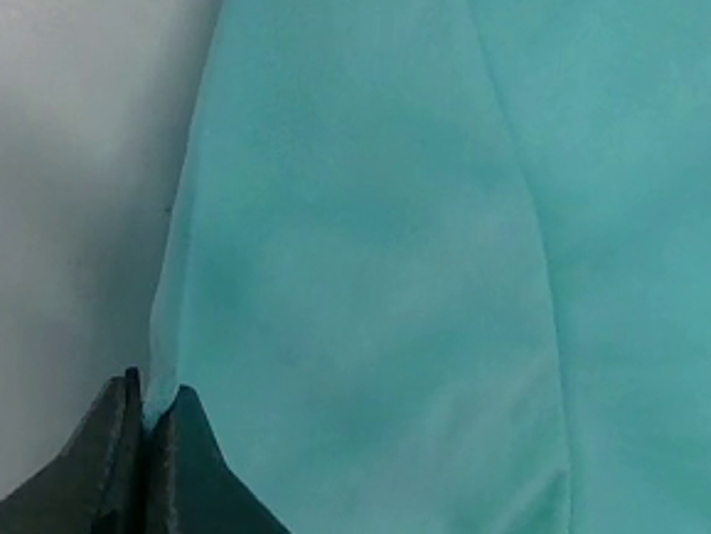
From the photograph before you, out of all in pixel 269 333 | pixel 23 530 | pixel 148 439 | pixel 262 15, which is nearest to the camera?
pixel 23 530

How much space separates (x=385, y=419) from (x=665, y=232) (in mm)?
83

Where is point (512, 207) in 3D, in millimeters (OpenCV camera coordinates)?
(34, -13, 224)

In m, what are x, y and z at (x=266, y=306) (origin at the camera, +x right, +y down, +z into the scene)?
(-0.019, 0.008, 0.205)

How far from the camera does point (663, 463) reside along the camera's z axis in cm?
26.8

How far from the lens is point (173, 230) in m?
0.193

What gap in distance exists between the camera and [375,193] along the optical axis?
8.16 inches

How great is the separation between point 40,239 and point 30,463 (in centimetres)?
4.8

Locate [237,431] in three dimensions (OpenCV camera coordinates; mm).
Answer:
(-26, 36, 210)

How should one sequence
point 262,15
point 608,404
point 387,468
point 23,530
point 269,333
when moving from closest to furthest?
point 23,530
point 262,15
point 269,333
point 387,468
point 608,404

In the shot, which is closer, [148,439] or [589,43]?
[148,439]

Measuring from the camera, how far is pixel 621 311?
0.248 metres

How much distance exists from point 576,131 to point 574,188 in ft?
0.043

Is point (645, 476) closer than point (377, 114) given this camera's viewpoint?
No

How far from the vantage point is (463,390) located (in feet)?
0.755

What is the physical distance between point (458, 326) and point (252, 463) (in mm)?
56

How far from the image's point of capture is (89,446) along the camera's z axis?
0.356 feet

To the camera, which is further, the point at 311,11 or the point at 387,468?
the point at 387,468

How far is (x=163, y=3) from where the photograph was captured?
7.11 inches

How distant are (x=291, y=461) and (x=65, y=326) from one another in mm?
62

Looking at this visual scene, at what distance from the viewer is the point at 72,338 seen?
18.9 centimetres

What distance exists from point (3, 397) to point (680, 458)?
17.8 centimetres

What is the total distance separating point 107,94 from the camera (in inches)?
7.09
